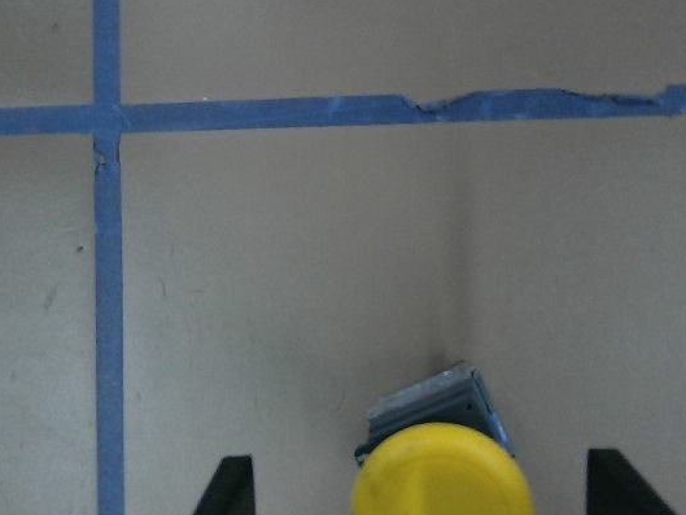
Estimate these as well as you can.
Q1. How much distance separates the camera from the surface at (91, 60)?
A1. About 22 cm

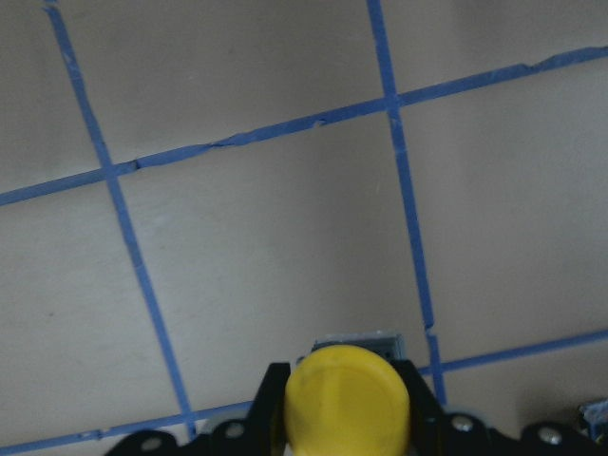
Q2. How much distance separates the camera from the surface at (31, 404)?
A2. About 43 cm

